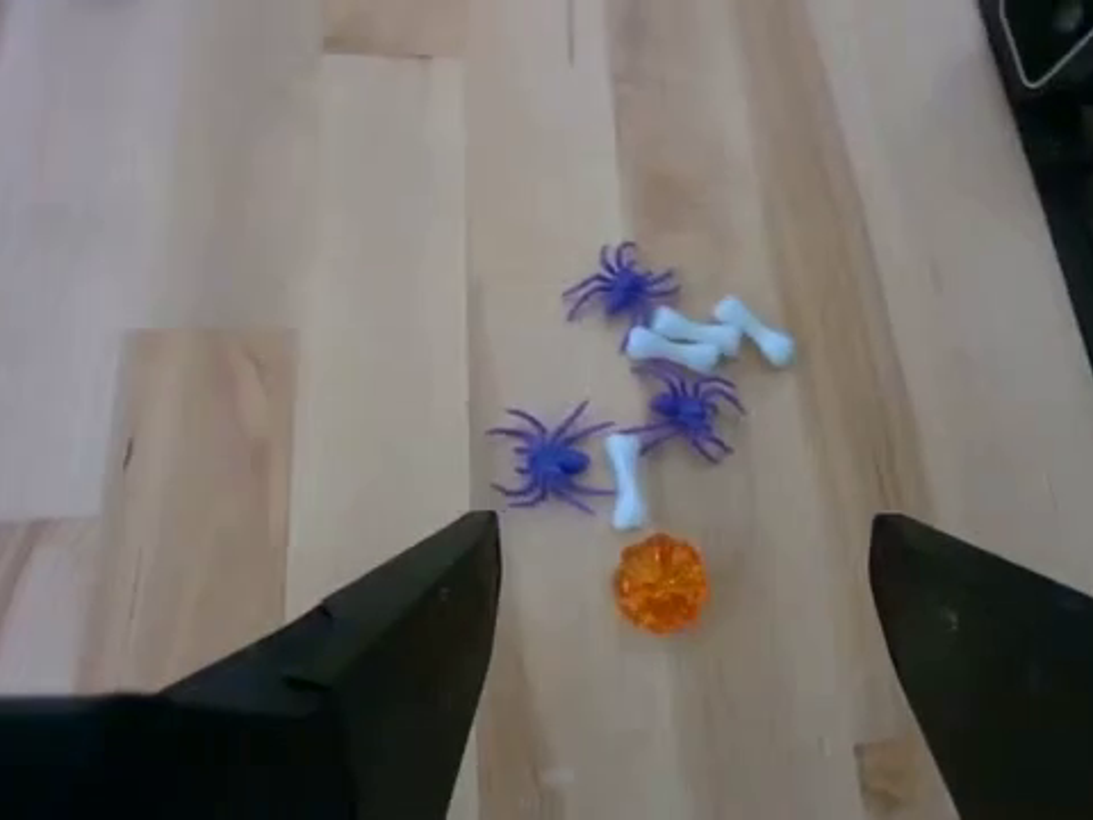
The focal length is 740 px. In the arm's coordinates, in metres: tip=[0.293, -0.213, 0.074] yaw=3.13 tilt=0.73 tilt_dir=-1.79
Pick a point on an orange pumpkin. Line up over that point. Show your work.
Orange pumpkin: pixel (661, 584)
Where the gripper would land: (608, 606)
Gap right in the picture ≈ 0.011 m
Gap up in the picture ≈ 0.004 m
Picture right, in the arm's axes = (cos(yaw), sin(yaw)) = (cos(3.13), sin(3.13)) = (-1.000, 0.012)
Picture up, in the arm's axes = (-sin(yaw), cos(yaw)) = (-0.012, -1.000)
Move = gap right × picture right + gap up × picture up = 0.011 × (-1.000, 0.012) + 0.004 × (-0.012, -1.000) = (-0.011, -0.004) m
Target = tip + move = (0.293, -0.213) + (-0.011, -0.004) = (0.282, -0.217) m
Length of the move = √((-0.011)² + (-0.004)²) = 0.012 m
Lined up before the move (within 0.02 m)? 0.012 < 0.02, so yes
